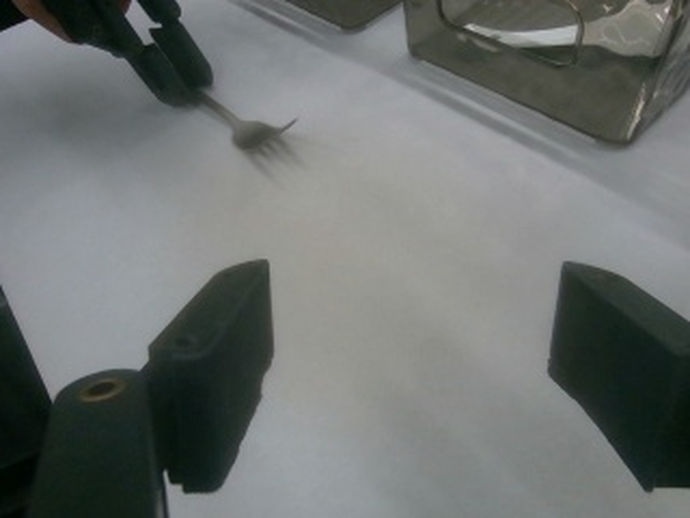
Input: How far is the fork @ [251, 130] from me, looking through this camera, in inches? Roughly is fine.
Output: 11 in.
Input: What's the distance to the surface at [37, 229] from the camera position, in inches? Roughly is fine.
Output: 10 in.
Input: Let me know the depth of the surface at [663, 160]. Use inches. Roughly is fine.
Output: 8 in.
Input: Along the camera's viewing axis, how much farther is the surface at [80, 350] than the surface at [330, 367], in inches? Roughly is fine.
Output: 1 in.
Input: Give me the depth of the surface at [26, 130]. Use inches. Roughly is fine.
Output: 13 in.
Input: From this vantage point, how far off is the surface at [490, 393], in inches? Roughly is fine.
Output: 7 in.
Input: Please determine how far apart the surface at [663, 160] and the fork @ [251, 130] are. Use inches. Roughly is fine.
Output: 9 in.
